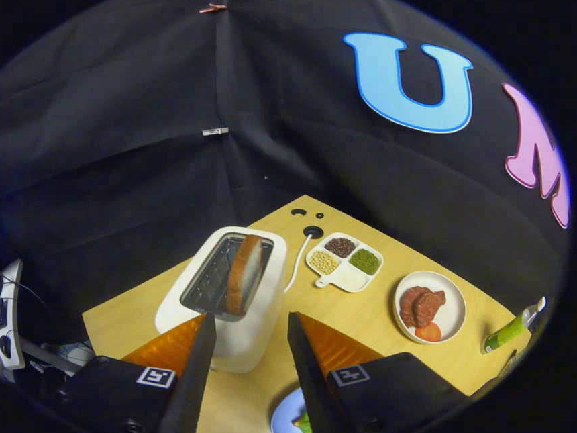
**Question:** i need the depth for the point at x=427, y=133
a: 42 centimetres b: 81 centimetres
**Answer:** a: 42 centimetres

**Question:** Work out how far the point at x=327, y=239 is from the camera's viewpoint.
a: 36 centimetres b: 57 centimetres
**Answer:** b: 57 centimetres

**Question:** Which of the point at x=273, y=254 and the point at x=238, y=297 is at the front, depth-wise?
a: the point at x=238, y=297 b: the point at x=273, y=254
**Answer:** a: the point at x=238, y=297

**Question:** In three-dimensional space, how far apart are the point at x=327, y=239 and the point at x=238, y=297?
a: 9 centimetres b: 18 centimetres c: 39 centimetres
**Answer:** c: 39 centimetres

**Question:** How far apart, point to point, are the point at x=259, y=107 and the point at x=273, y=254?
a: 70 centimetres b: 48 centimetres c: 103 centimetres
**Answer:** a: 70 centimetres

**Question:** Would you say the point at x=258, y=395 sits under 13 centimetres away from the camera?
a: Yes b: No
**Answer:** b: No

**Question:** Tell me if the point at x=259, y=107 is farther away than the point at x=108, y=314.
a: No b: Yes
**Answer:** b: Yes

